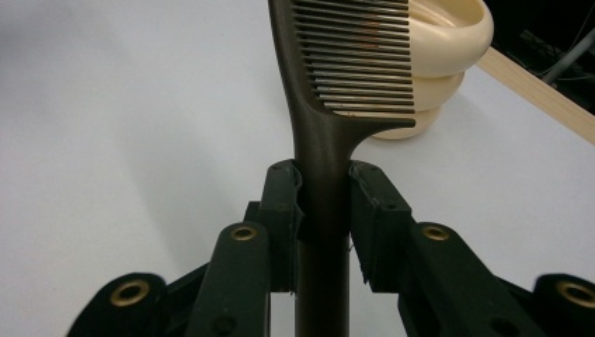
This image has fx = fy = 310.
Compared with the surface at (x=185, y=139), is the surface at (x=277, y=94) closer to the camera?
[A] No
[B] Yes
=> [A]
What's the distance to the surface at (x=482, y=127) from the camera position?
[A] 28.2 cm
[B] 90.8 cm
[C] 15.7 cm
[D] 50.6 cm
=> [A]
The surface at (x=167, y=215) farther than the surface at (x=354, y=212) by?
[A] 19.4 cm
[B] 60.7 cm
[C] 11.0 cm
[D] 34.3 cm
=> [C]
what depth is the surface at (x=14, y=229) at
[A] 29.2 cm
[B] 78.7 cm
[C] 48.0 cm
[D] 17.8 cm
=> [D]
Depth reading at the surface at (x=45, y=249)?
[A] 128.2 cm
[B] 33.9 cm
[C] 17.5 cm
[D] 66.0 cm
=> [C]
